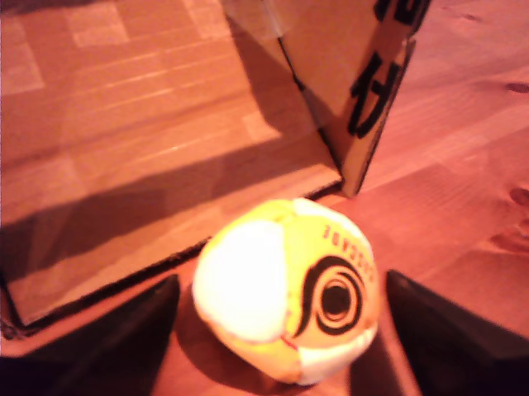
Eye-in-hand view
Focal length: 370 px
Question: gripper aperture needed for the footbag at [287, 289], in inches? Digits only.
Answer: 2.3

